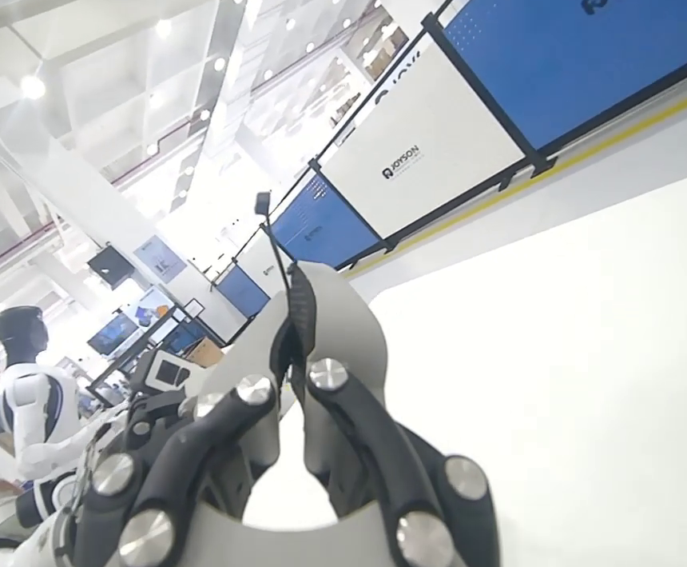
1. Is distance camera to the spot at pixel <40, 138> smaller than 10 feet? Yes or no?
No
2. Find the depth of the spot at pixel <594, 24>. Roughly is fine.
~6 feet
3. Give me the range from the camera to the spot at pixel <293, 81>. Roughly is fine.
~25 feet
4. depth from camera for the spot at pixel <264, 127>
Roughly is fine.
~24 feet
